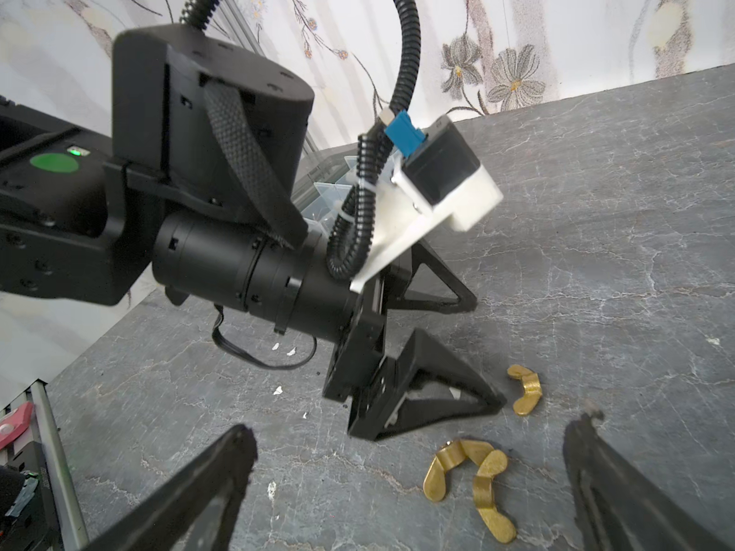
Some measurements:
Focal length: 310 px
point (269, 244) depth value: 6.8 in.
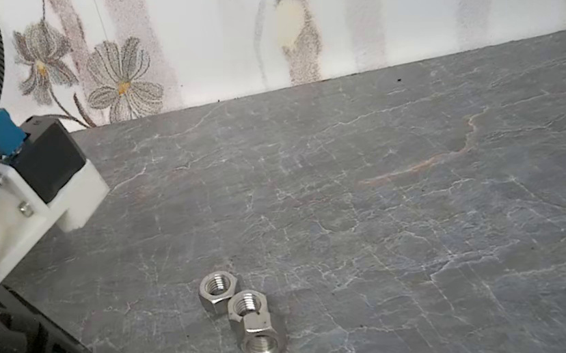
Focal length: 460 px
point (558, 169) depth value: 14.3 in.
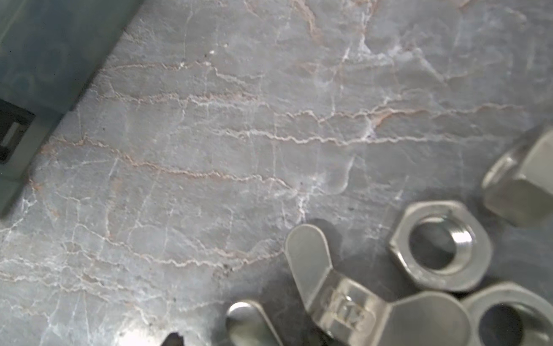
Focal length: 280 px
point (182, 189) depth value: 4.8 in.
